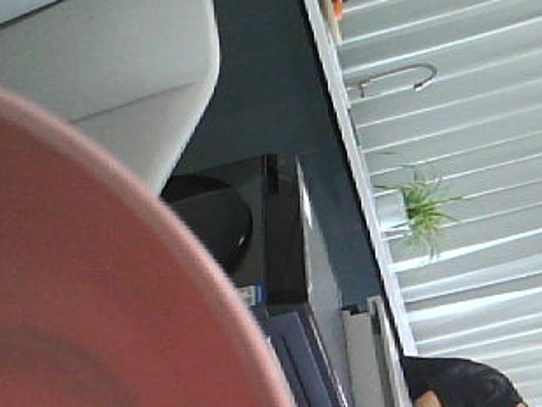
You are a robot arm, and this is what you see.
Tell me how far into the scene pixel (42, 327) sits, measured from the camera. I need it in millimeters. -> 153 mm
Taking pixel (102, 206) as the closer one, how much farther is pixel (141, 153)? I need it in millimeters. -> 956 mm
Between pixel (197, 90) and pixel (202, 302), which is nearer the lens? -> Pixel (202, 302)
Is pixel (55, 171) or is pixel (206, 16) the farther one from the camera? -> Pixel (206, 16)
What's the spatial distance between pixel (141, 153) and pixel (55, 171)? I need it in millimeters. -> 968 mm
